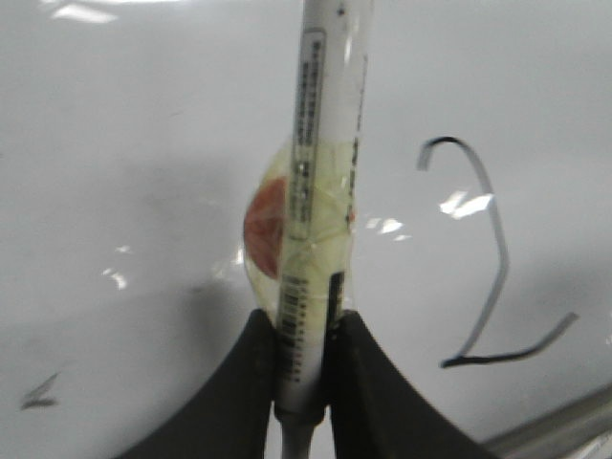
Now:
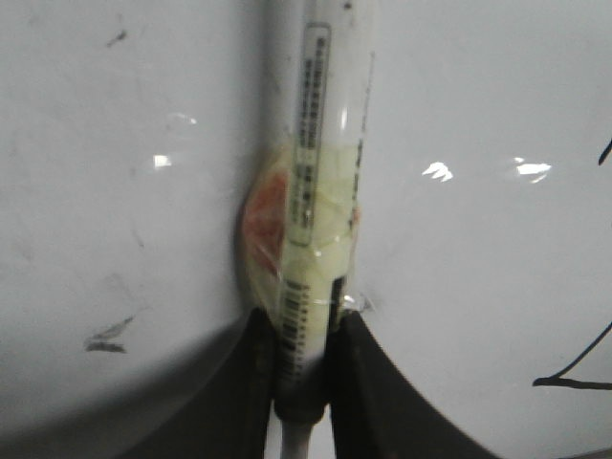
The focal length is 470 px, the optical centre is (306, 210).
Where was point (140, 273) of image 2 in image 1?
[59, 330]
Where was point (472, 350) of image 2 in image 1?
hidden
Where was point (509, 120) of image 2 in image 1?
hidden
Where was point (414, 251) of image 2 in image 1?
hidden
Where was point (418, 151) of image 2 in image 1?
hidden
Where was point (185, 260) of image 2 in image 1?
[99, 311]
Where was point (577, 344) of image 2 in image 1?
[469, 323]
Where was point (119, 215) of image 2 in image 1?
[33, 283]
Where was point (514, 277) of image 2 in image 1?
[393, 275]
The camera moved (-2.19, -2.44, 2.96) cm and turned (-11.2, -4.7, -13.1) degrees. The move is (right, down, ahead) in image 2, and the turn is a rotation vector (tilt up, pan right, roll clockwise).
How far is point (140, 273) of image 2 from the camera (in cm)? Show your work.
Same point in image 1: (59, 330)
Lens distortion: small
Without the rotation = (59, 330) rotated by (11.2, 4.7, 13.1) degrees = (101, 183)
Parallax in y = 183 - 273 = -90 px
Pixels from centre = 183 - 210 = -27 px
Depth = (focal length * move down - pixels from centre * move ahead) / parallax = (470 * (-2.44) - (-27) * 2.96) / (-90) = (-1146.8 - (-79.92)) / (-90) = -1066.88 / (-90) = 11.9 cm
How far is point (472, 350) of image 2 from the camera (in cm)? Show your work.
Same point in image 1: hidden, so can't triangulate
Depth ~ 16.1 cm
